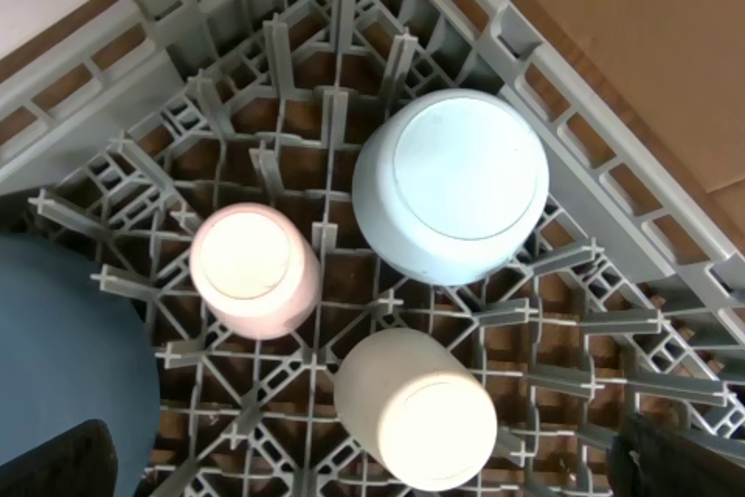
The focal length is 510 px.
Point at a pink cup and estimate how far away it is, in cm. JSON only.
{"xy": [253, 261], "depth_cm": 24.8}
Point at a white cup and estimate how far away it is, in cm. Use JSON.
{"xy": [412, 403], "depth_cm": 22.7}
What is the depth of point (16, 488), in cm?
6.9
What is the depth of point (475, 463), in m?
0.229
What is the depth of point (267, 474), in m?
0.325
